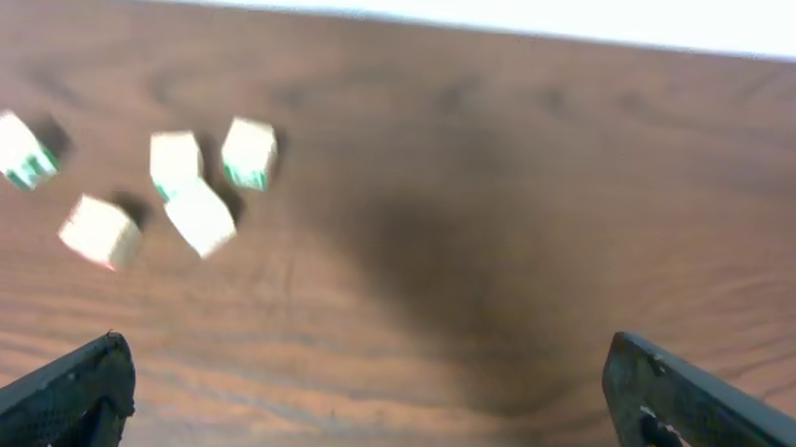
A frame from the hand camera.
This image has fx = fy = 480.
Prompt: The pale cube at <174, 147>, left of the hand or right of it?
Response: Left.

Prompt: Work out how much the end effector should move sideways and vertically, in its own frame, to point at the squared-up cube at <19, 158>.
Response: Left by 0.236 m; down by 0.036 m.

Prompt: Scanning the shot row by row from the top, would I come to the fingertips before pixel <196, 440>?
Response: Yes.

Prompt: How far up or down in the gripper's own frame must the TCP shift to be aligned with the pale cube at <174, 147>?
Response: Down by 0.036 m.

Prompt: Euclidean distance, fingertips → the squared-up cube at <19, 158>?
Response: 0.335 m.

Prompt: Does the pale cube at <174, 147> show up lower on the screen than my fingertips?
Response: No.

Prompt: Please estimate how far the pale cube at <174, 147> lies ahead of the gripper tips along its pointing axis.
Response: 0.256 m.

